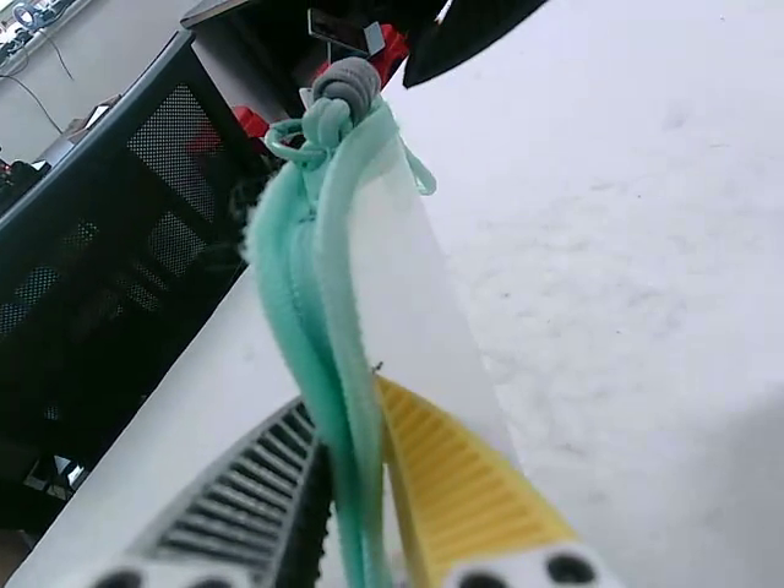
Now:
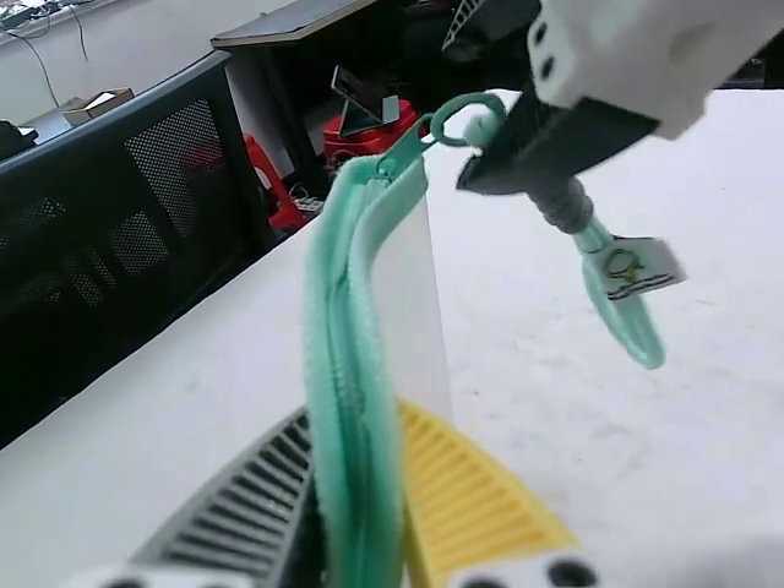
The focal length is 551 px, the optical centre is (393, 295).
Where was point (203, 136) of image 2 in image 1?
[196, 121]
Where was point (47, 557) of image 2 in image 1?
hidden
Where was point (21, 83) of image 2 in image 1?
[21, 121]
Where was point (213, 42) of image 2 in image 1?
[183, 23]
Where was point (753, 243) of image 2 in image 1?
[758, 70]
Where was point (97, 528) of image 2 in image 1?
hidden
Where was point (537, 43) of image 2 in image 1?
out of view
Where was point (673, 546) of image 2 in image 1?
[720, 388]
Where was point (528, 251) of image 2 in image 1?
[533, 144]
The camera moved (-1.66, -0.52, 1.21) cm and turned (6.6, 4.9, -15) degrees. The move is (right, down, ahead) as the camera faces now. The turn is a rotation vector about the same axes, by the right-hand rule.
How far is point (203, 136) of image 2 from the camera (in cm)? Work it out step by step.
Match in image 1: (196, 121)
Lens distortion: small
With the camera's turn undone = (196, 121) rotated by (-6.6, -4.9, 15) degrees = (194, 133)
Parallax in x = 194 - 203 = -9 px, too small to triangulate
Depth by eye ≈ 62.9 cm
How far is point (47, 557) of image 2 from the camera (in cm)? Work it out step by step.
Match in image 1: hidden, so can't triangulate
Depth by eye ≈ 37.1 cm
